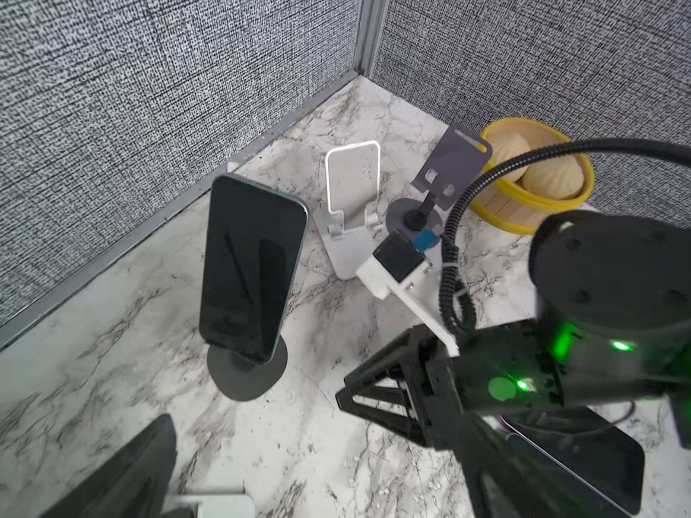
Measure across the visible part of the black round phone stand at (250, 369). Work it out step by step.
True size ≈ 8.0 cm
Edges: (210, 375), (286, 365)
Size in pixels = √((286 - 210)² + (375 - 365)²) = 77 px
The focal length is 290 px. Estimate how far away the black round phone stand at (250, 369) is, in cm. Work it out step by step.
Depth = focal length × true size / size in pixels = 290 × 8.0 / 77 = 30.1 cm
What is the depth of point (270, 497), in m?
0.267
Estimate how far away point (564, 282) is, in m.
0.136
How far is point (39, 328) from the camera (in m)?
0.317
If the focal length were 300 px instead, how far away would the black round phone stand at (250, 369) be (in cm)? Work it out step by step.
Depth = focal length × true size / size in pixels = 300 × 8.0 / 77 = 31.2 cm
